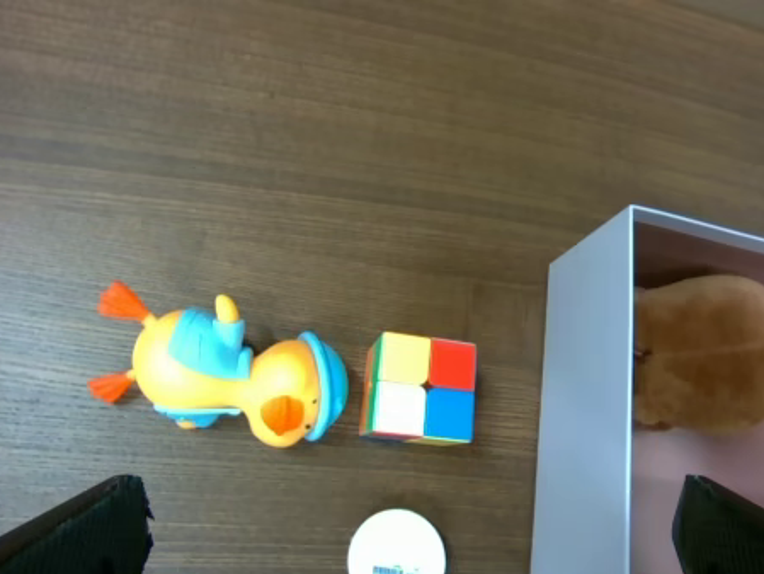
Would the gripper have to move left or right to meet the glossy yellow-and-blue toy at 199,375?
left
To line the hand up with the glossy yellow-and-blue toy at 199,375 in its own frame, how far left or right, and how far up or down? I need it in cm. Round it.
10 cm to the left, 7 cm down
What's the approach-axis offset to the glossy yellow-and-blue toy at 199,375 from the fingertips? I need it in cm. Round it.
14 cm
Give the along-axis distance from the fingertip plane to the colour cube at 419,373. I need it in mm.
161 mm
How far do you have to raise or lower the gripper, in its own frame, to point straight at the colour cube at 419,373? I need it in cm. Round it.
8 cm down
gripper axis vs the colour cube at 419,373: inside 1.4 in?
no
